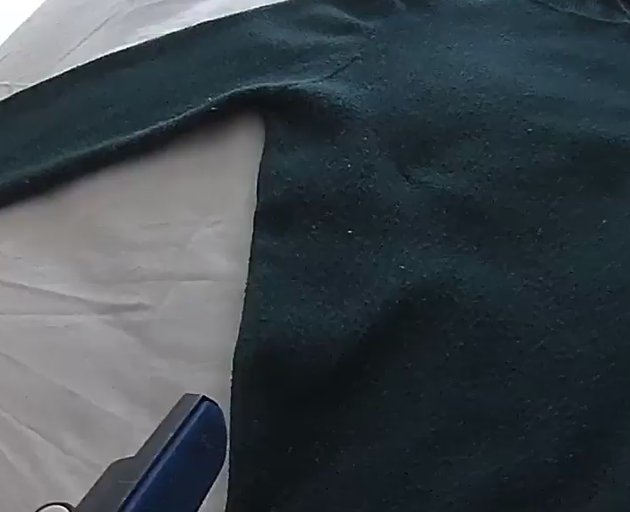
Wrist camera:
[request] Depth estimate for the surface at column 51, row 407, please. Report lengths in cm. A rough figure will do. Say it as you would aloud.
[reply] Twenty-four centimetres
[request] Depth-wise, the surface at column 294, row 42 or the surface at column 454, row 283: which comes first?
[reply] The surface at column 454, row 283
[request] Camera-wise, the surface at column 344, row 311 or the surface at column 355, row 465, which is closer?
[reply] The surface at column 355, row 465
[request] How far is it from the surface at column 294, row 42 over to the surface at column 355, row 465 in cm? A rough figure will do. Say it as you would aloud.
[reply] Thirty-one centimetres
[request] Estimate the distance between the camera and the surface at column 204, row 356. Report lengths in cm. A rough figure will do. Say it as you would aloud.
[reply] Twenty-five centimetres
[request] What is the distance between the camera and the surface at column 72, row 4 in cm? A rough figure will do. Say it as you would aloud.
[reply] Fifty-four centimetres
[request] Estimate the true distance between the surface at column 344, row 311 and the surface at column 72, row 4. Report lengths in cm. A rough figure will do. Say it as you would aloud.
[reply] Fifty-one centimetres
